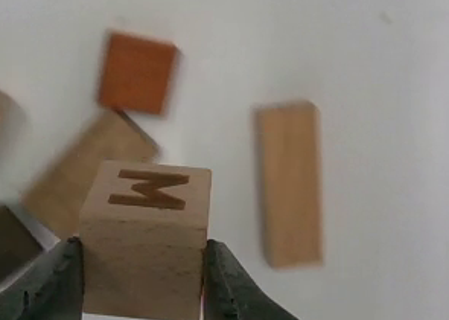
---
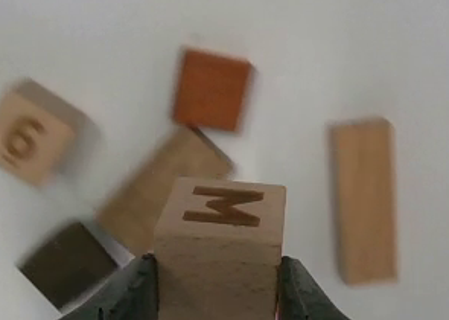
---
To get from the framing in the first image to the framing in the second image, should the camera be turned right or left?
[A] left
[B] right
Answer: A
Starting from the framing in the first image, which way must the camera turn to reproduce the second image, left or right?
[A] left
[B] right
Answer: A
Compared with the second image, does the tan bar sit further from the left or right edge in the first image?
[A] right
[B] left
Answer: A
